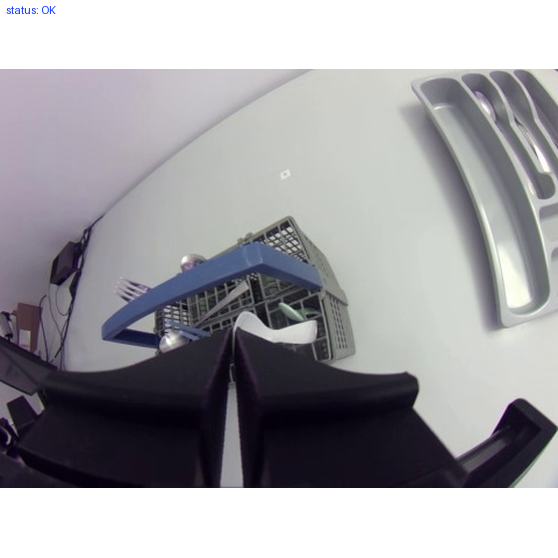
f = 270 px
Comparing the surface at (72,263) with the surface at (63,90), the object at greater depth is the surface at (72,263).
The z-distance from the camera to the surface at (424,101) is two hundred seventy-two millimetres.
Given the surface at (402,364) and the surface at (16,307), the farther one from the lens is the surface at (16,307).
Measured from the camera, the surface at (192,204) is five hundred thirty millimetres away.
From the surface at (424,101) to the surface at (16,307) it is two thousand six hundred nine millimetres.
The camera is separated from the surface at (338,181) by three hundred seventy-nine millimetres.
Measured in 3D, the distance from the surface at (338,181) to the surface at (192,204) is three hundred seventeen millimetres.
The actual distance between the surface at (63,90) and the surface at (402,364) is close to eight hundred sixteen millimetres.
